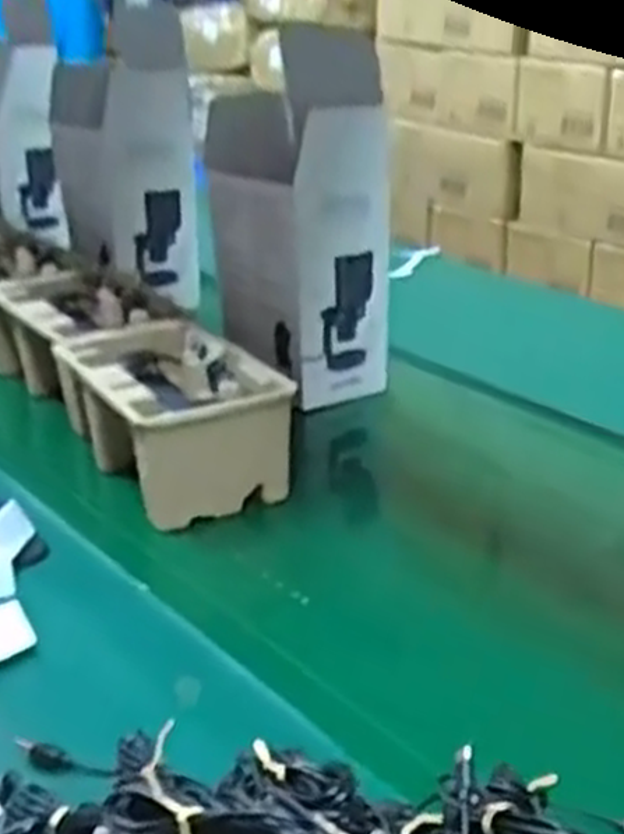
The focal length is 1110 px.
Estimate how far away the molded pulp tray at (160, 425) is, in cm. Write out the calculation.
Edges: (62, 391), (295, 391)
Real size ≈ 21.6 cm
Size in the image = 295 − 62 = 233 px
Distance = focal length × real size ÷ size in the image = 1110 × 21.6 ÷ 233 = 102.9 cm
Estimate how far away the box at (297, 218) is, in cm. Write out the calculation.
Edges: (302, 22), (302, 411)
Real size ≈ 41.0 cm
Size in the image = 411 − 22 = 389 px
Distance = focal length × real size ÷ size in the image = 1110 × 41.0 ÷ 389 = 117.0 cm
